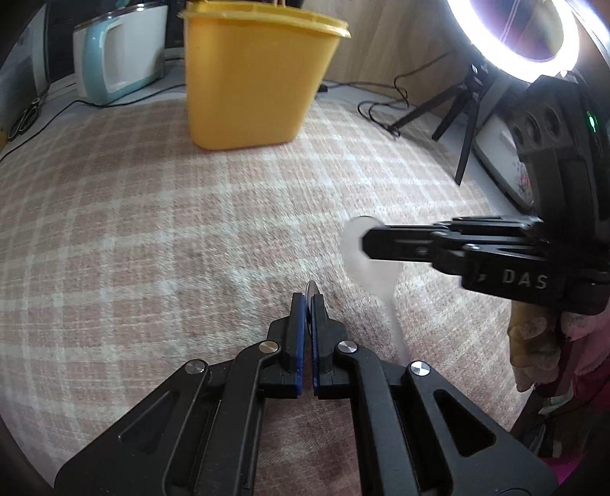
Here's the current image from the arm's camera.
What's the depth of the point at column 226, row 140 in this frame?
Around 19.9cm.
Not the pixel distance, the real one: how far is the point at column 339, row 47 from the point at column 226, row 140?
Around 37.1cm.
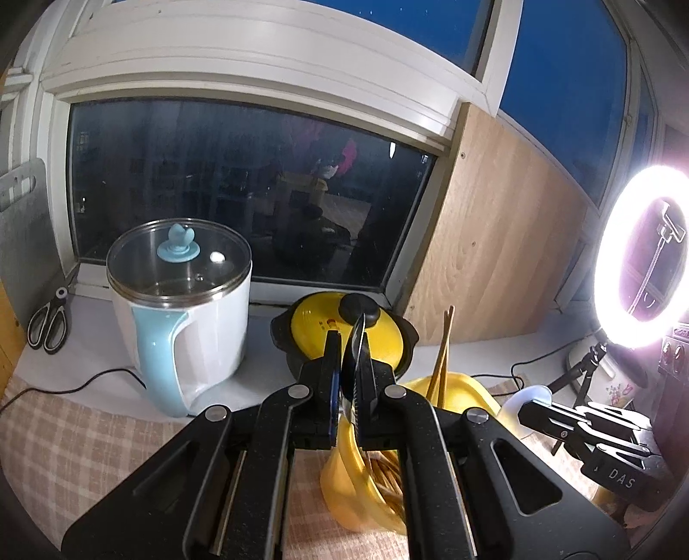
What's the depth of the point at column 325, row 263 in this frame?
Around 47.9cm.
Not the pixel distance, the real one: how far is the point at column 563, row 190 from the point at column 428, row 309?
Around 42.1cm.
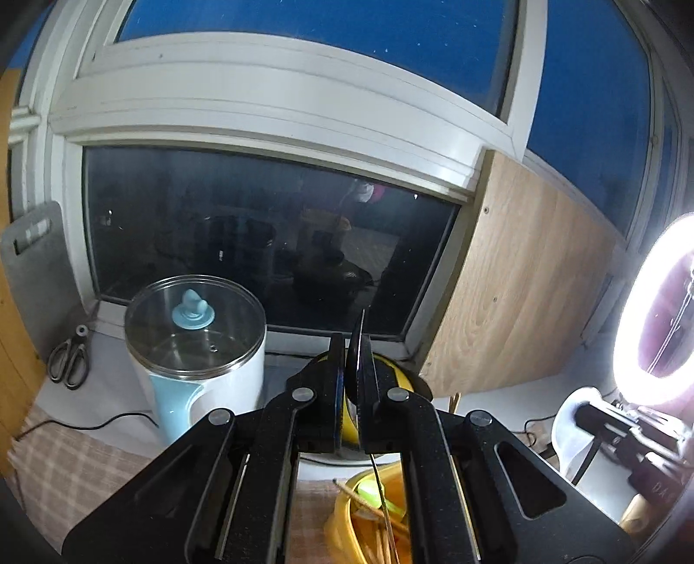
What's the depth of the point at column 281, row 352 in this frame?
Around 43.8cm.
Not the pixel distance, the real one: how far is the point at column 410, row 218 from the point at column 181, row 189?
Around 34.7cm.
